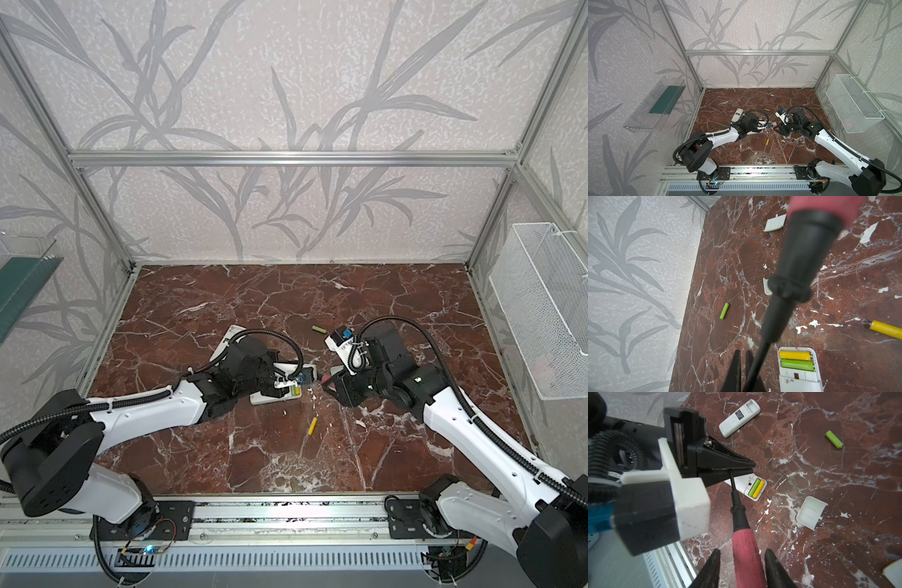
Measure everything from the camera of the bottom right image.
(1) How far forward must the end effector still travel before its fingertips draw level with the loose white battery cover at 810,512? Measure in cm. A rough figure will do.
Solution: 12 centimetres in the pointing direction.
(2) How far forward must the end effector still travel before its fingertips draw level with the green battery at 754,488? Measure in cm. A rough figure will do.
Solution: 18 centimetres in the pointing direction.
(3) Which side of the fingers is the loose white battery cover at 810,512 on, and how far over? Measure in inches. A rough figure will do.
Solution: From here, 6 inches right.
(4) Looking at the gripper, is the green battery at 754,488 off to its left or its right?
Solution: Right for the green battery at 754,488.
